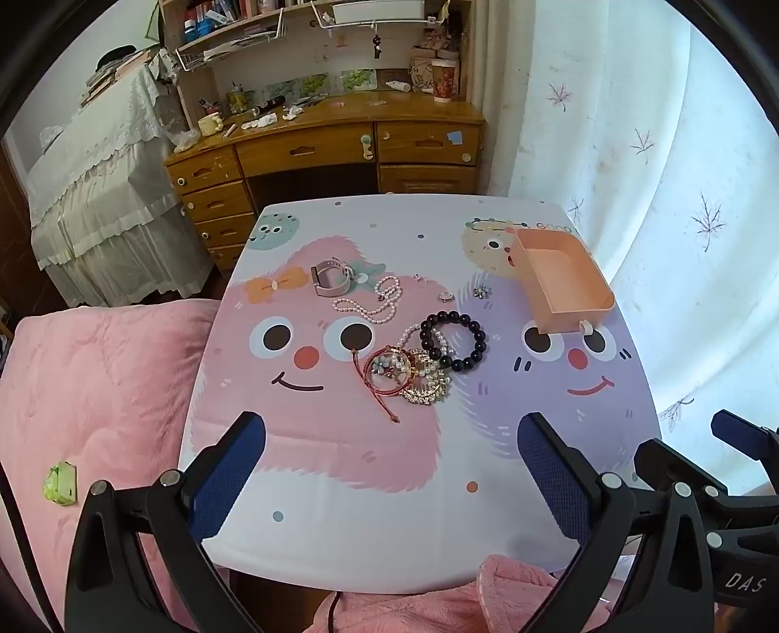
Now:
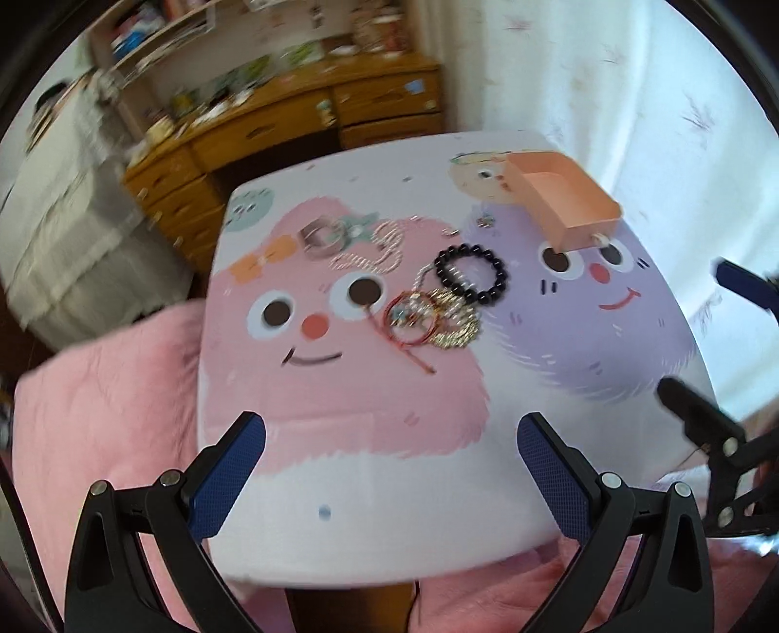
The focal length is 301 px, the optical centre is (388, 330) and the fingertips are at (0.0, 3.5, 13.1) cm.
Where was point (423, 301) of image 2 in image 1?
[402, 358]
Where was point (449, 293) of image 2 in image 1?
[427, 356]
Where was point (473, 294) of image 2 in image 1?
[448, 361]
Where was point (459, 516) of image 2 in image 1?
[391, 546]
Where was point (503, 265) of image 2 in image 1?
[484, 338]
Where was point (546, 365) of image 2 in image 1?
[500, 435]
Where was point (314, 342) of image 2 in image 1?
[303, 371]
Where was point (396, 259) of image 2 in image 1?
[390, 313]
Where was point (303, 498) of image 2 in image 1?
[262, 501]
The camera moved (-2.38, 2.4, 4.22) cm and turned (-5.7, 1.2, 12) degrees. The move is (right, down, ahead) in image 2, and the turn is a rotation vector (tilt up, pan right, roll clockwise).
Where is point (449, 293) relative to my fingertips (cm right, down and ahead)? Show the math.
Match in image 1: (427, 356)
Lens distortion: small
Corrected for the turn = (427, 356) rotated by (5.7, -1.2, -12) degrees = (422, 318)
Disparity in x = 422 − 449 = -27 px
Pixels from centre = 422 − 388 = 34 px
Depth = (focal length × move right − pixels from centre × move ahead) / disparity = (301 × (-2.38) − 34 × 4.22) / (-27) = (-716.38 − 143.48) / (-27) = -859.86 / (-27) = 31.8 cm
Right of the camera ≈ 6.6 cm
Down from the camera ≈ -3.9 cm
From the fingertips = (right, down, depth) − fingertips = (6.6, -3.9, 31.8) − (0.0, 3.5, 13.1) = (6.6, -7.4, 18.7) cm
Between the fingers? no
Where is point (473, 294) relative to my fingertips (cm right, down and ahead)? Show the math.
Match in image 1: (448, 361)
Lens distortion: small
Corrected for the turn = (448, 361) rotated by (5.7, -1.2, -12) degrees = (443, 319)
Disparity in x = 443 − 473 = -30 px
Pixels from centre = 443 − 388 = 55 px
Depth = (focal length × move right − pixels from centre × move ahead) / disparity = (301 × (-2.38) − 55 × 4.22) / (-30) = (-716.38 − 232.1) / (-30) = -948.48 / (-30) = 31.6 cm
Right of the camera ≈ 9.3 cm
Down from the camera ≈ -3.8 cm
From the fingertips = (right, down, depth) − fingertips = (9.3, -3.8, 31.6) − (0.0, 3.5, 13.1) = (9.3, -7.3, 18.5) cm
Between the fingers? no
